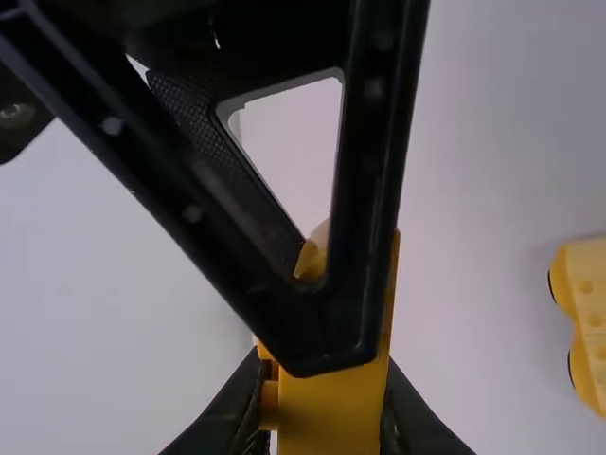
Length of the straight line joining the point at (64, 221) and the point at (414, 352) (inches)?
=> Roughly 16.5 in.
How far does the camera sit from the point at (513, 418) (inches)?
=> Roughly 9.7 in from the viewpoint.
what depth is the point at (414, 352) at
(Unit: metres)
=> Its depth is about 0.309 m.
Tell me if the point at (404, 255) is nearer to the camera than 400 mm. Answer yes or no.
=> yes
